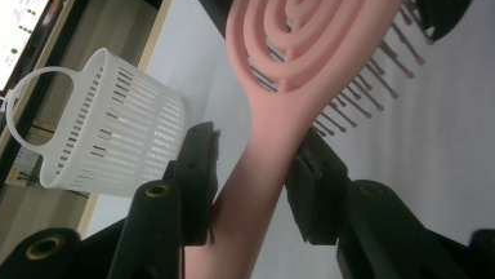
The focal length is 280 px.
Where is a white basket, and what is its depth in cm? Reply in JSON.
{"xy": [112, 146], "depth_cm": 23.5}
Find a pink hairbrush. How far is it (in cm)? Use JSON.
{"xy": [337, 8], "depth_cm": 7.8}
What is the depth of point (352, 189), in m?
0.069
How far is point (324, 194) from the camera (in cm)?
6.9
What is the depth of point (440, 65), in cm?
14.2
